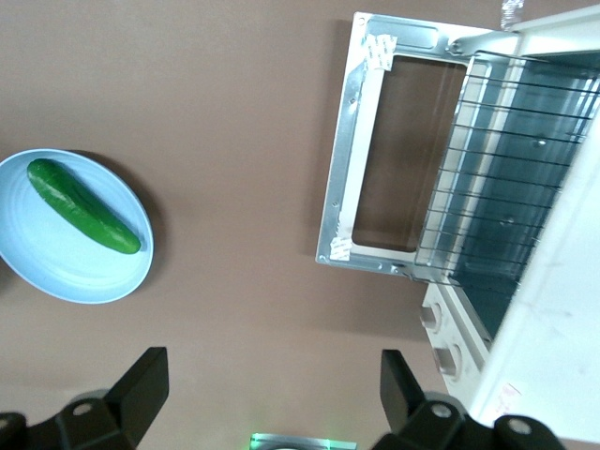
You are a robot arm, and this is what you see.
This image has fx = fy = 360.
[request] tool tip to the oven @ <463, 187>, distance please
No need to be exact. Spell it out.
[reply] three hundred forty-five millimetres
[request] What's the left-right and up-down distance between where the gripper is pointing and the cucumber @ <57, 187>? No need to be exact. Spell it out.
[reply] left by two hundred ninety-five millimetres; up by sixty-four millimetres
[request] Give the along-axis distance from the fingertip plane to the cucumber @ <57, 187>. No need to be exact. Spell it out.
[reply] two hundred ninety-three millimetres
